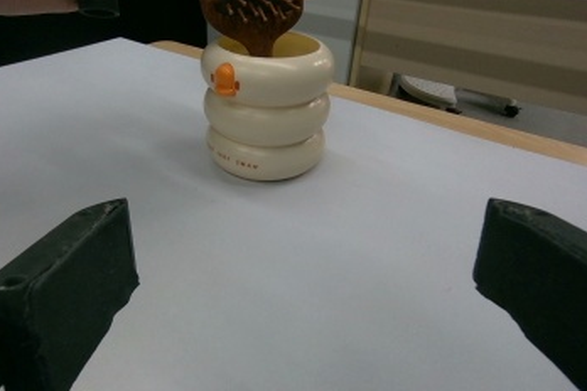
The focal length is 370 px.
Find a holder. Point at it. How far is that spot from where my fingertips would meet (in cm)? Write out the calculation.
Where the fingertips would meet: pixel (299, 209), depth ≈ 11.2 cm
Holder: pixel (267, 105), depth ≈ 25.8 cm
Ahead = object depth − fingertip depth = 25.8 − 11.2 = 14.6 cm
Right of the fingertips ≈ -1.1 cm
Down from the fingertips ≈ -6.5 cm
Distance = √(ahead² + right² + down²) = √(14.6² + (-1.1)² + (-6.5)²) = 16.0 cm
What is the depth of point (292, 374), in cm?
17.5
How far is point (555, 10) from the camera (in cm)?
106.0
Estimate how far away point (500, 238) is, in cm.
8.4
